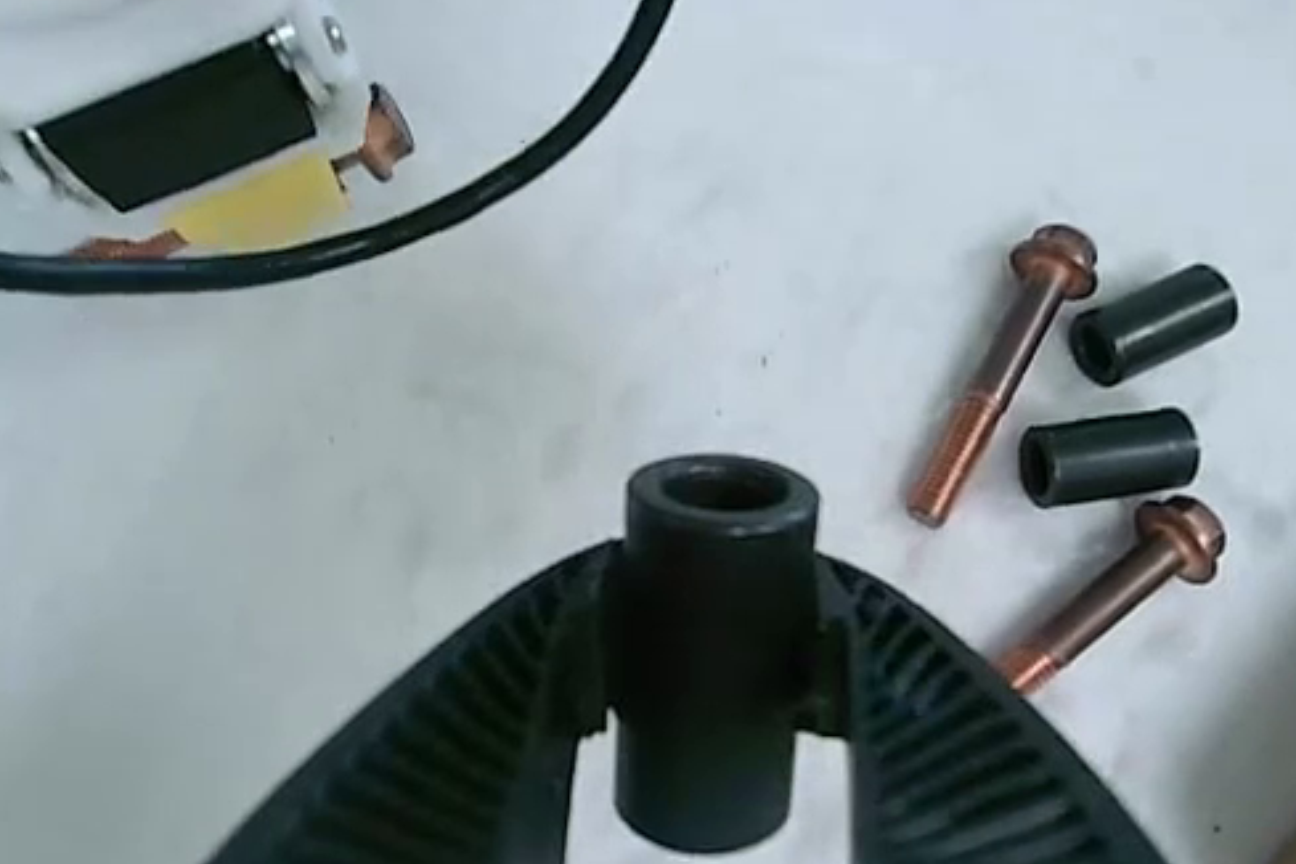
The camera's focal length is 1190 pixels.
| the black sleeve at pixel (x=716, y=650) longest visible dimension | 4.2 centimetres |
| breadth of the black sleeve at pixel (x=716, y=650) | 2.2 centimetres |
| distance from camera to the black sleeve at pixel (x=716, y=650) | 11.8 centimetres |
